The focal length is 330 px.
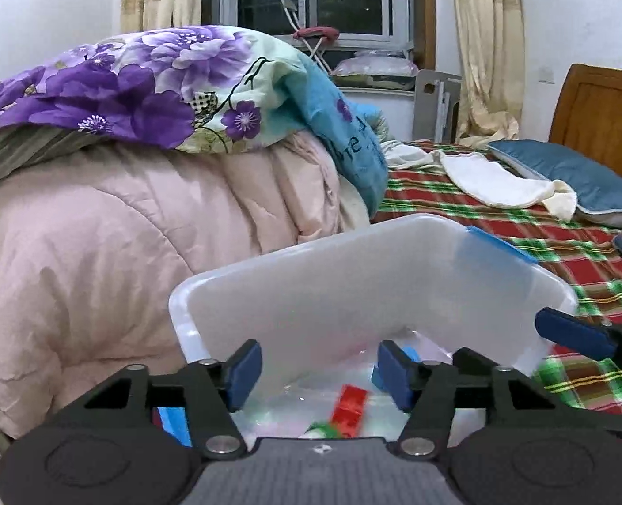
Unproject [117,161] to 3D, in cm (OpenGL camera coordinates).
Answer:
(-17.1, 8.2, -24.8)

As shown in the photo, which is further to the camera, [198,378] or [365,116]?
[365,116]

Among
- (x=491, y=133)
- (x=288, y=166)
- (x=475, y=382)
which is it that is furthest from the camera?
(x=491, y=133)

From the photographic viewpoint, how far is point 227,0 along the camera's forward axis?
74.95 inches

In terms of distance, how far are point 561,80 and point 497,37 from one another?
47.3 cm

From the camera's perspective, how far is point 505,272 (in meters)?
0.26

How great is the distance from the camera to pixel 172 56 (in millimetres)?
257

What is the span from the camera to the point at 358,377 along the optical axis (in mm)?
314

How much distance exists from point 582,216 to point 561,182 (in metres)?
0.12

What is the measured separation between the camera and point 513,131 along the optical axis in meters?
1.35

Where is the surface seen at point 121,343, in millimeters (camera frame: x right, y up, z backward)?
(-173, -80, -258)

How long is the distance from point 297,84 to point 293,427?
34.4cm

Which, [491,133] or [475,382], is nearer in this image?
[475,382]

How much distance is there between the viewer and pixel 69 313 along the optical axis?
0.676ft

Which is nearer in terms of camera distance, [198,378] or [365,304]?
[198,378]

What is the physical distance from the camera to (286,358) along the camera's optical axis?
283 mm

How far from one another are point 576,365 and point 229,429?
421 millimetres

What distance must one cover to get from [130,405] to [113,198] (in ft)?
0.73

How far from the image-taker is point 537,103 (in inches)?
55.99

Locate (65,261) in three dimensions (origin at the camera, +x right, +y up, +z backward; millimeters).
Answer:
(-187, -4, -200)

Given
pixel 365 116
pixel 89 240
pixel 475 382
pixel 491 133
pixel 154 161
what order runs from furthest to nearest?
pixel 491 133, pixel 365 116, pixel 154 161, pixel 89 240, pixel 475 382

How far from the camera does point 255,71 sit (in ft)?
0.96

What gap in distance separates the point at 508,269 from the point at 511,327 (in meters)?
0.06
